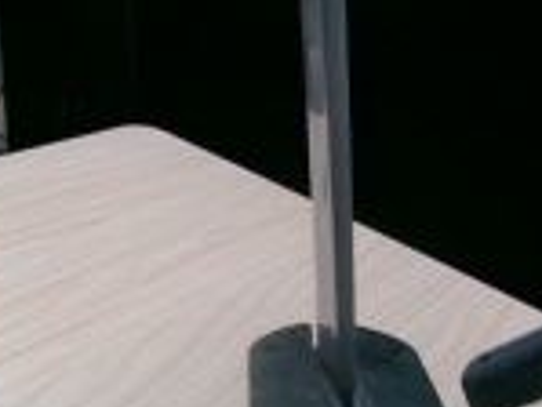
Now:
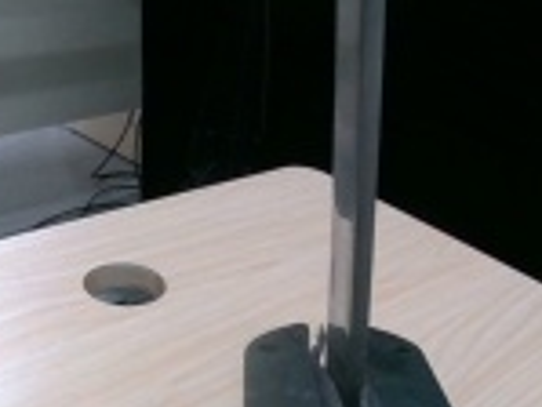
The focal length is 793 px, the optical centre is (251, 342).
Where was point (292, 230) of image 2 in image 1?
[123, 188]
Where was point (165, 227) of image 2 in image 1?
out of view
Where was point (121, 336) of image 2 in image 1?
out of view
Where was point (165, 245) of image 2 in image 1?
out of view
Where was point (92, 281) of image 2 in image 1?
out of view
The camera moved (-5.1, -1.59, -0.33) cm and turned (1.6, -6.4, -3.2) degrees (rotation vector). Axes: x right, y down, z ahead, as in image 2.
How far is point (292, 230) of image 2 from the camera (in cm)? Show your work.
In image 1: (123, 188)
Lens distortion: small
Corrected for the turn = (123, 188) rotated by (-1.6, 6.4, 3.2) degrees = (221, 208)
Shift in x = 221 - 292 = -71 px
Pixels from centre = 221 - 251 = -30 px
Depth = (focal length * move right - pixels from centre * move ahead) / shift = (793 * (-5.1) - (-30) * (-0.33)) / (-71) = (-4044.3 - 9.9) / (-71) = -4054.2 / (-71) = 57.1 cm
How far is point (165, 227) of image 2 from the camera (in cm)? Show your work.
In image 1: out of view, so can't triangulate
Depth by eye ≈ 54.5 cm
